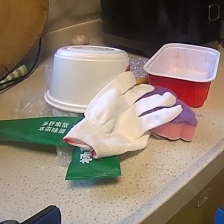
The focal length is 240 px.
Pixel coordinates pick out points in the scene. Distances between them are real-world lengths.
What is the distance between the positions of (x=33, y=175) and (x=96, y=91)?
0.142m

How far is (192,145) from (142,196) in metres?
0.108

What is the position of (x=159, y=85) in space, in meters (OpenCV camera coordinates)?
(0.076, -0.044, 0.374)

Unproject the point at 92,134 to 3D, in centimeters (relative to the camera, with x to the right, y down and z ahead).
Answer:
(-2.2, 2.4, 26.3)

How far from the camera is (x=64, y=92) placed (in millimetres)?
341

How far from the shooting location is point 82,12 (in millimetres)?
751

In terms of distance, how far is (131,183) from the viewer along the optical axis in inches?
10.31

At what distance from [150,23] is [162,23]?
3.0 cm

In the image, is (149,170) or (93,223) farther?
(149,170)

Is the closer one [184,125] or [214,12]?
[184,125]

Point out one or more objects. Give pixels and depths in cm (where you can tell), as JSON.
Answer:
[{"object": "upturned white bowl", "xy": [85, 75], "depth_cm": 32.8}, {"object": "short green wrapper", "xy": [92, 167], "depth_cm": 24.9}, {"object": "pink-purple sponge", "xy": [181, 126], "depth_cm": 29.8}, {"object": "red tray", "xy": [186, 73]}, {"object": "white glove", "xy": [125, 119], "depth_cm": 30.4}, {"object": "black appliance", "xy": [162, 6], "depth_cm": 48.9}]

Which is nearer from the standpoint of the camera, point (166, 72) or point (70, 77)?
point (70, 77)

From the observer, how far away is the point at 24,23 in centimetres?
52.5

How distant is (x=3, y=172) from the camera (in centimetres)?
29.8

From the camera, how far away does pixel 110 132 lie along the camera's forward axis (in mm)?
280

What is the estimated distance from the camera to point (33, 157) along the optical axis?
316 mm

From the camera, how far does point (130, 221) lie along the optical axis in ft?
0.719

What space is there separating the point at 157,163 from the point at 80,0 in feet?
2.123
